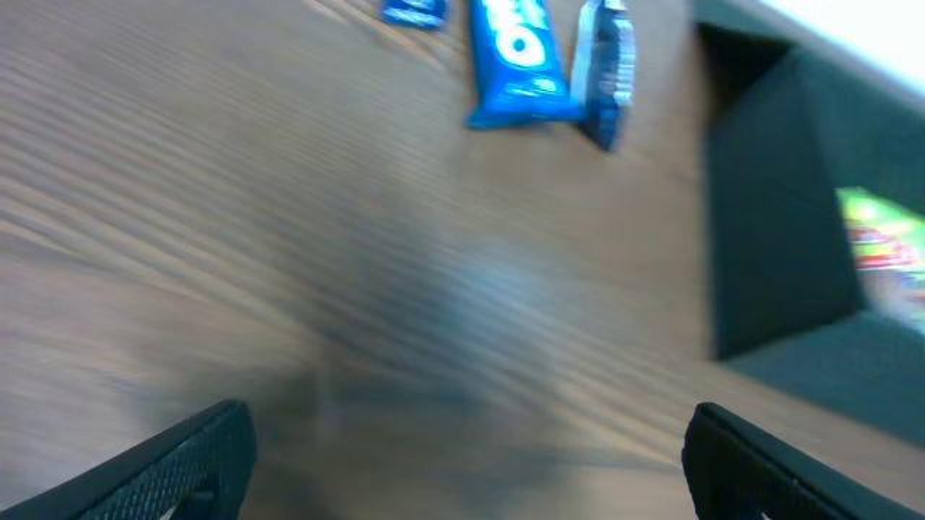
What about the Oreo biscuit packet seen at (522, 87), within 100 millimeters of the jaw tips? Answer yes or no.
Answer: No
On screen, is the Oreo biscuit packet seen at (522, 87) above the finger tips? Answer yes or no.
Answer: Yes
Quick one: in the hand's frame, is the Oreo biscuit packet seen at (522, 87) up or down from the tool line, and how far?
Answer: Up: 46 millimeters
